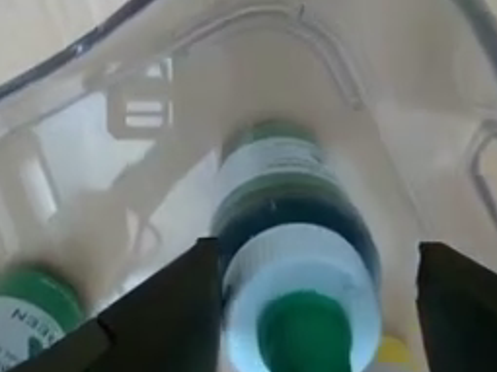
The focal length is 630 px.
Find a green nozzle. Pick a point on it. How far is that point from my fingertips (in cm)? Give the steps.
Where the fingertips would meet: at (317, 268), depth: about 11.0 cm
Green nozzle: at (303, 324), depth: about 9.2 cm
Forward = object depth - fingertip depth = 9.2 - 11.0 = -1.8 cm
Right of the fingertips: about -0.4 cm
Down from the fingertips: about 0.5 cm
Distance = sqrt(forward^2 + right^2 + down^2) = sqrt((-1.8)^2 + (-0.4)^2 + 0.5^2) = 1.9 cm
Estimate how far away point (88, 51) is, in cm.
19.0
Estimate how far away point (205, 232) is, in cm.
20.5
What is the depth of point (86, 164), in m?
0.199
